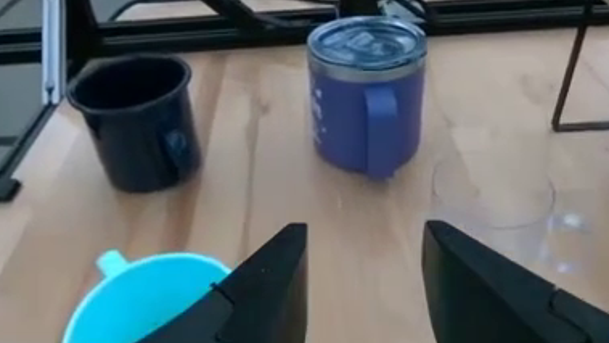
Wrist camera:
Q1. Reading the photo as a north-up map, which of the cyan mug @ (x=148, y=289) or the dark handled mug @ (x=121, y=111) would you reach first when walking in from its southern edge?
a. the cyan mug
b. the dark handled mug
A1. a

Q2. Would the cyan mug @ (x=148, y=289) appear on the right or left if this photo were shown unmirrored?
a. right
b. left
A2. b

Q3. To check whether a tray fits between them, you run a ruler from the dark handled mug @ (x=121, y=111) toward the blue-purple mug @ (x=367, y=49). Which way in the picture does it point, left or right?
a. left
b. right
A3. b

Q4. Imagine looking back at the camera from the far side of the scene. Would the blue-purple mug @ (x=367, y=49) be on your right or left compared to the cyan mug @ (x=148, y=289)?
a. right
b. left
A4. b

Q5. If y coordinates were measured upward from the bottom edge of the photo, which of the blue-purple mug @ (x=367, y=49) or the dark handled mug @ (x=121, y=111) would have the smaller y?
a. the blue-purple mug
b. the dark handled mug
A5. b

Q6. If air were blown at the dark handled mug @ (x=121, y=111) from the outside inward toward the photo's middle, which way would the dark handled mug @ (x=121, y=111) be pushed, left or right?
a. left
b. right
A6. b

